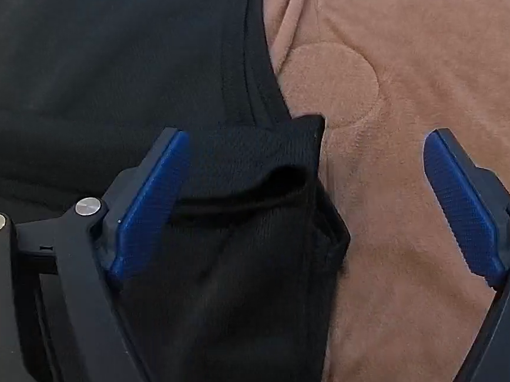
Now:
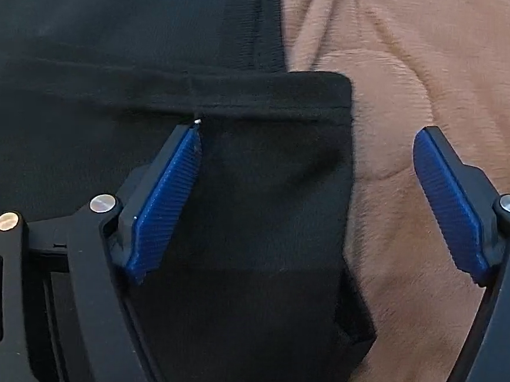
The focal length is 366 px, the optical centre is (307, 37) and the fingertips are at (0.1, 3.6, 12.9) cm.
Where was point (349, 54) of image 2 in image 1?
[313, 47]
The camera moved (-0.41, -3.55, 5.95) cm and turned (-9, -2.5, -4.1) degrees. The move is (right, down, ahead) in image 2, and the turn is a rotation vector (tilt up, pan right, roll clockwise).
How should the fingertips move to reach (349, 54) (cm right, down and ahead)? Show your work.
In image 1: (313, 47)
Lens distortion: small
With the camera's turn undone = (313, 47) rotated by (9, 2.5, 4.1) degrees = (330, -10)
Disparity in y = -10 − 54 = -64 px
Pixels from centre = -10 − 37 = -47 px
Depth = (focal length × move down − pixels from centre × move ahead) / disparity = (366 × (-3.55) − (-47) × 5.95) / (-64) = (-1299.3 − (-279.65)) / (-64) = -1019.65 / (-64) = 15.9 cm
Right of the camera = (x − centre x) × depth / focal length = (349 − 307) × 15.9 / 366 = 1.8 cm
Down from the camera = (y − centre y) × depth / focal length = (54 − 37) × 15.9 / 366 = 0.7 cm
From the fingertips = (right, down, depth) − fingertips = (1.8, 0.7, 15.9) − (0.1, 3.6, 12.9) = (1.7, -2.9, 3.0) cm
Between the fingers? no
